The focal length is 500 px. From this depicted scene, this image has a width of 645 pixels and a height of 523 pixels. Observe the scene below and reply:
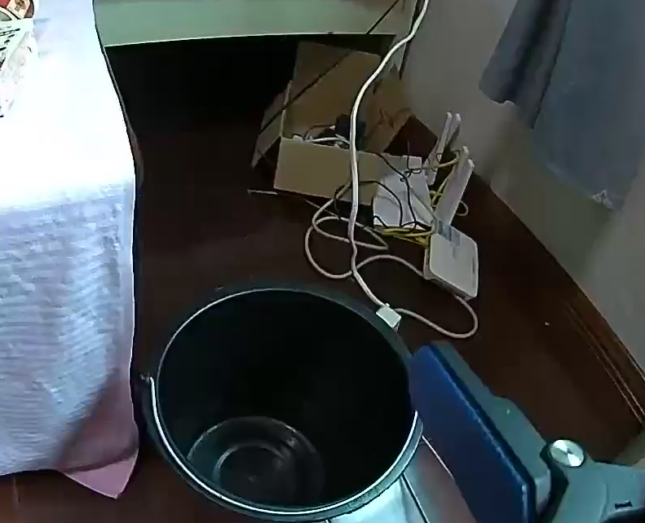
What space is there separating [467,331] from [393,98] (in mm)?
490

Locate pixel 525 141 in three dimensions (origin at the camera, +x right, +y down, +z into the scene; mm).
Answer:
(403, -214, 897)

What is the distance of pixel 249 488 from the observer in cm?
57.9

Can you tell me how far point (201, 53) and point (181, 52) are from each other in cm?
5.5

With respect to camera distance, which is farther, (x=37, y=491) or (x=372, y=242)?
(x=372, y=242)

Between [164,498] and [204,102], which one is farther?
[204,102]

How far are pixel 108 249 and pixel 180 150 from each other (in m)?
0.772

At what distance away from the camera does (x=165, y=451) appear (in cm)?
35.0

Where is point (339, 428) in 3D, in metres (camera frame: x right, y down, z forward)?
(0.027, 0.199, 0.576)

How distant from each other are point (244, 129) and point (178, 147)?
0.552ft

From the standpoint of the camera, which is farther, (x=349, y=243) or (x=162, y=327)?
(x=349, y=243)

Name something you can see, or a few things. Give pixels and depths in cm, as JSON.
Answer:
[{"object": "black bucket", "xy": [280, 403], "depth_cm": 61.4}]

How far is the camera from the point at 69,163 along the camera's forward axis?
260 mm

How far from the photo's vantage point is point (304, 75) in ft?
3.501

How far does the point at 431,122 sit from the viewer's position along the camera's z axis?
111.8 centimetres

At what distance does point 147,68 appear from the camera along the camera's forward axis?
117.5 centimetres

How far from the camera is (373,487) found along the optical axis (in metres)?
0.366

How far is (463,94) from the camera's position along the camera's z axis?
1.008 metres
